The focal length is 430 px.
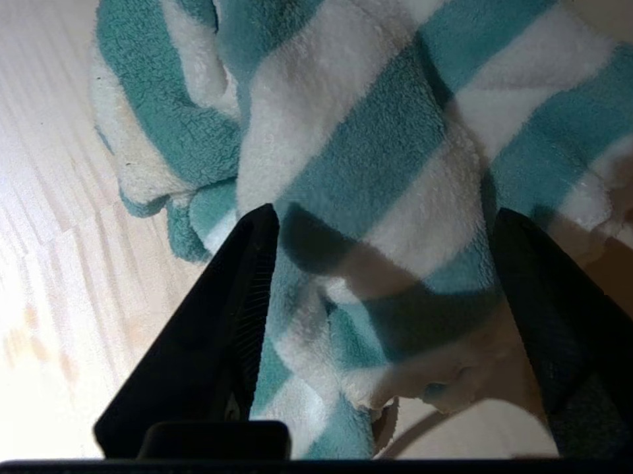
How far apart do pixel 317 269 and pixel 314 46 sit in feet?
0.232

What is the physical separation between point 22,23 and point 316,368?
27.5cm

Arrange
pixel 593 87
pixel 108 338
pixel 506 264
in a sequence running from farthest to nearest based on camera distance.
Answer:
pixel 108 338 > pixel 593 87 > pixel 506 264

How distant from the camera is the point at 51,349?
0.272 metres

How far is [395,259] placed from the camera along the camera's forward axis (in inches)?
5.38

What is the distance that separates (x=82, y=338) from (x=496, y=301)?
23.7 cm

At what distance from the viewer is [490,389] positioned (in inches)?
6.92

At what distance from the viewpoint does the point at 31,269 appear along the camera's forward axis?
27.5 centimetres

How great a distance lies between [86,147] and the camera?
256mm

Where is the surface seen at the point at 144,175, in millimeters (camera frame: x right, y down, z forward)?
(-69, -25, 178)

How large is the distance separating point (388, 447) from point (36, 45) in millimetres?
302

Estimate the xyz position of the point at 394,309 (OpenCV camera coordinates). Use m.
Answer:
(0.027, 0.025, 0.145)

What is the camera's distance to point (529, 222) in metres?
0.104

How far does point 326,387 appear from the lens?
0.548 ft

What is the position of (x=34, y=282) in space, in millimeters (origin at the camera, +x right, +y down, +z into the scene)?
(-173, 28, 275)

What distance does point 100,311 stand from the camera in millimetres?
256

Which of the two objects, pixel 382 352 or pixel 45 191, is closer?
pixel 382 352

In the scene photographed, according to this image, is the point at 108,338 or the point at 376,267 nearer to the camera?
the point at 376,267

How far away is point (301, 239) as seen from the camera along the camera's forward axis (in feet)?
0.451

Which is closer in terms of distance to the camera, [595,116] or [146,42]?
[595,116]

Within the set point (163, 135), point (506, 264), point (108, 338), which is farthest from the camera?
point (108, 338)

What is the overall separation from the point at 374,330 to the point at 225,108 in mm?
99

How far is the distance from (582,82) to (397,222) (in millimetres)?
83
